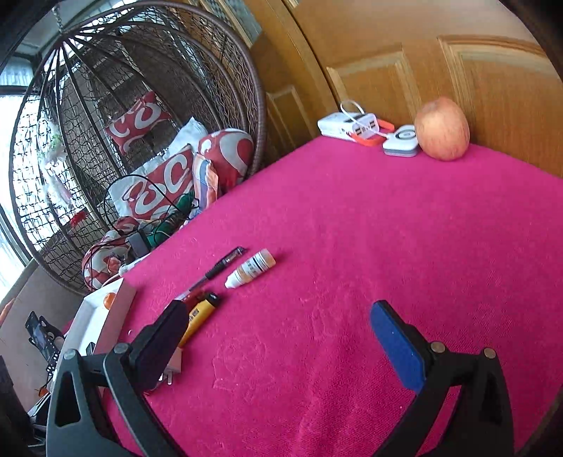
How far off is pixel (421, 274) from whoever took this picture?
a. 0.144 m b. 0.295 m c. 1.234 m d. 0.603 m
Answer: a
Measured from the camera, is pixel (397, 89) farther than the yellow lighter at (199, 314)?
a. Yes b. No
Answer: a
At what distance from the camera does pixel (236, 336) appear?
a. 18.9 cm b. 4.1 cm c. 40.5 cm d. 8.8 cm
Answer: a
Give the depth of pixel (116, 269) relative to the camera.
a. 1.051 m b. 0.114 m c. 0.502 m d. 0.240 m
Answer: c
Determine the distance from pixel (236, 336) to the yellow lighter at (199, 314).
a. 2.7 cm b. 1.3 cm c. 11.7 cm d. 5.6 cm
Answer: d
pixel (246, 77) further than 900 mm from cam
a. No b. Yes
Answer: a
